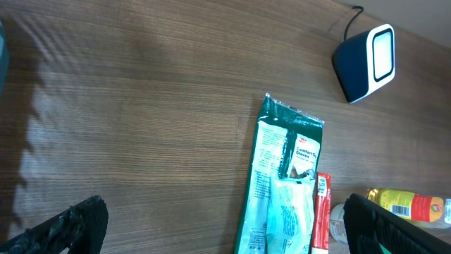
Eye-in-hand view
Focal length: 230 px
<question>Give the end-effector-frame move to the bottle located at (425,210), all three parts. Reply in plain English.</question>
<answer>The three-part move needed to put the fingertips on the bottle located at (425,210) is 316 mm right, 204 mm down and 195 mm forward.</answer>
